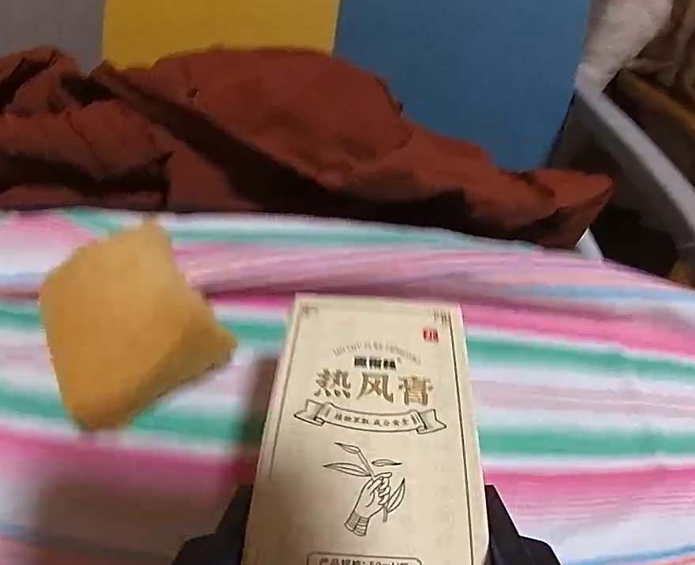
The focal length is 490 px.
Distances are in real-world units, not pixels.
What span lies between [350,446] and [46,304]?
129mm

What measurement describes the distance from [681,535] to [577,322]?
0.365 feet

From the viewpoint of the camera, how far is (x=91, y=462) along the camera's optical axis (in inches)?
5.76

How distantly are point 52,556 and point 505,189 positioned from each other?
0.345 metres

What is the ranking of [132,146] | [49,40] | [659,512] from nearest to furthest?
[659,512] < [132,146] < [49,40]

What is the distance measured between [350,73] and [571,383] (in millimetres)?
273

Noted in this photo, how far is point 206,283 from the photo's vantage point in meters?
0.204

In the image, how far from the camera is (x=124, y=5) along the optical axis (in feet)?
2.039

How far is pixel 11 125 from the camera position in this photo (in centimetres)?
32.2

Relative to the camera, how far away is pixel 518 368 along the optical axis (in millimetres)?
197

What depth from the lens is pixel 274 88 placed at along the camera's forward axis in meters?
0.337

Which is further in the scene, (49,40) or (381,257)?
(49,40)

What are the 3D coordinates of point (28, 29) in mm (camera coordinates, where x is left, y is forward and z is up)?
(552, 632, 474)

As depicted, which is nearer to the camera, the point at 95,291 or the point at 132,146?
the point at 95,291

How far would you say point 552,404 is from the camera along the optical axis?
0.186 meters

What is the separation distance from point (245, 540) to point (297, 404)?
38 mm

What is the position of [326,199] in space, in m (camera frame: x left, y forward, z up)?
(0.013, 0.288, 0.050)

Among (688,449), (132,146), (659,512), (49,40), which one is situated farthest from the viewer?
(49,40)

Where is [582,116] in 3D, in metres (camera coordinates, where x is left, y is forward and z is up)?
(-0.348, 0.647, 0.266)

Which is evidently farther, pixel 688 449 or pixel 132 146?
pixel 132 146

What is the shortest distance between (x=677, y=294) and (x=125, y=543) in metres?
0.272

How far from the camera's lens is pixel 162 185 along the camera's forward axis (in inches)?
13.29

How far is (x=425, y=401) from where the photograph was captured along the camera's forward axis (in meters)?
0.120
